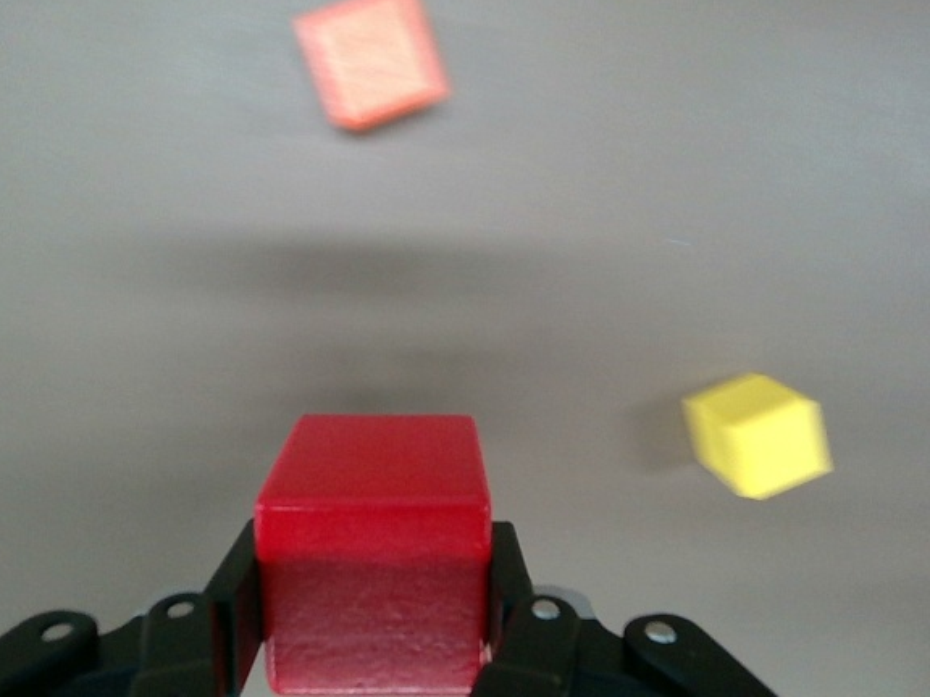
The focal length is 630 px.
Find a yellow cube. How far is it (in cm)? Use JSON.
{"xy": [759, 433], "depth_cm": 35.1}
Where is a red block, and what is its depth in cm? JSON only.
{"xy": [370, 546], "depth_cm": 13.2}
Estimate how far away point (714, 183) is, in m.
0.364
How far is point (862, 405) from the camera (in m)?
0.413
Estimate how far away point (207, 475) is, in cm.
37.1
